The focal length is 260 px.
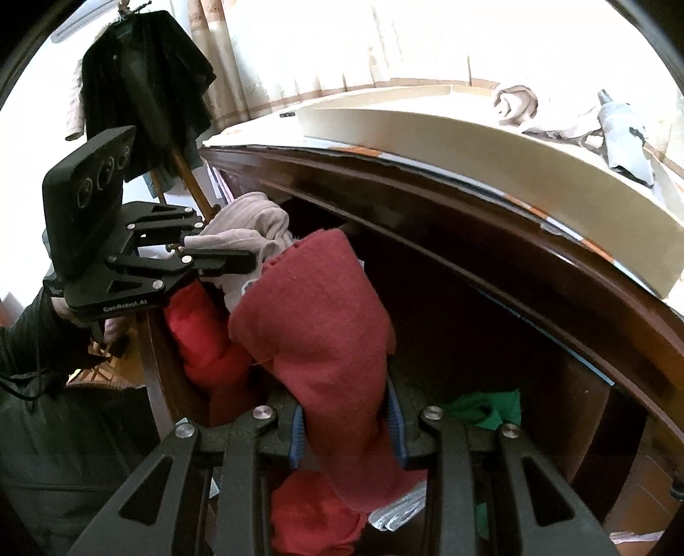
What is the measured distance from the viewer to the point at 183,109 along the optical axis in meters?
0.754

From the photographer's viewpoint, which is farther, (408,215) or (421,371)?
(421,371)

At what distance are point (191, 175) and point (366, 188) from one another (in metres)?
1.369

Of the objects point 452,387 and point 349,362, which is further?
point 452,387

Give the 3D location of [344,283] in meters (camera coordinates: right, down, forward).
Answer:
(0.000, -0.004, 0.087)

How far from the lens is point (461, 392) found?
16.2cm

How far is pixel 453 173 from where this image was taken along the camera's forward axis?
0.098 metres

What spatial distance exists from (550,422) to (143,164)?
55.60 inches

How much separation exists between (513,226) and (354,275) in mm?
62

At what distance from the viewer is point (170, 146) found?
86.1cm

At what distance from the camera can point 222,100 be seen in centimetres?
104.9

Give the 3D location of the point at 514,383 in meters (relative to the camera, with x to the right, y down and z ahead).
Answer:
(0.125, 0.065, 0.155)

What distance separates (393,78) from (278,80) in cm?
53.3

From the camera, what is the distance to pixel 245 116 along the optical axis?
1.115 metres

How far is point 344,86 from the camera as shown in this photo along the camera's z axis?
647mm

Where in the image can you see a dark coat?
(145,81)

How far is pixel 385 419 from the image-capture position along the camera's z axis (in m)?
0.089

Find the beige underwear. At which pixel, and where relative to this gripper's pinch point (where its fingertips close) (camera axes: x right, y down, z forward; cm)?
(243, 227), offset (-6.9, -8.2, 3.6)

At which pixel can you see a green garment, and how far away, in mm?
(487,406), 127 mm

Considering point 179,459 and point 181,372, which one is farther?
point 181,372

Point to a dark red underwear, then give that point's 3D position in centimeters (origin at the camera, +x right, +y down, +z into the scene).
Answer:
(316, 325), at (-0.9, 1.0, 8.1)
